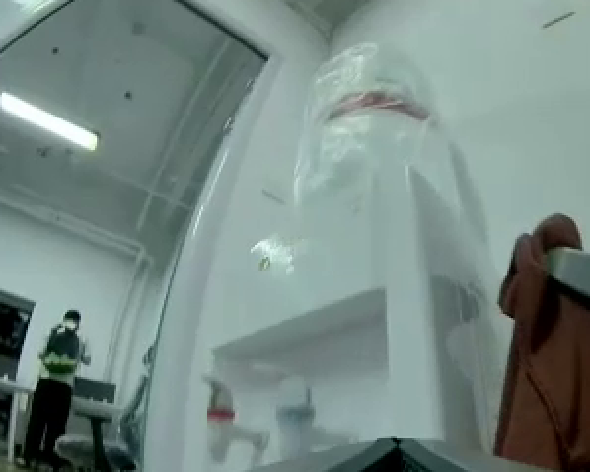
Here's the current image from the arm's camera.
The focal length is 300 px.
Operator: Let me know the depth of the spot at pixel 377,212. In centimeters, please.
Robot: About 20.3 cm from the camera.
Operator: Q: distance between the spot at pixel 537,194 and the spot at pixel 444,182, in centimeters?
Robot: 17.3 cm or so.
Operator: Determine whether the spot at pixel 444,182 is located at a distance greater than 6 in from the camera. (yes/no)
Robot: Yes.
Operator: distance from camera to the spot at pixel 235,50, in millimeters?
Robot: The depth is 1653 mm.
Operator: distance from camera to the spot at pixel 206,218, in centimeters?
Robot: Estimated at 95.5 cm.
